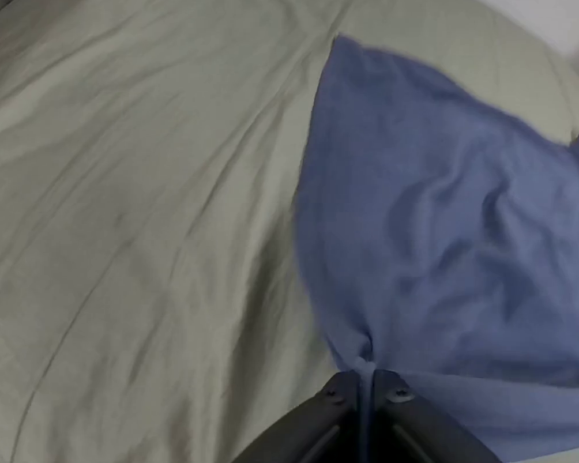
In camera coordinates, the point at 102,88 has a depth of 275 mm.
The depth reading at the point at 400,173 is 283 mm.
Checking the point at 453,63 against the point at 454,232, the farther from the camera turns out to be the point at 453,63.
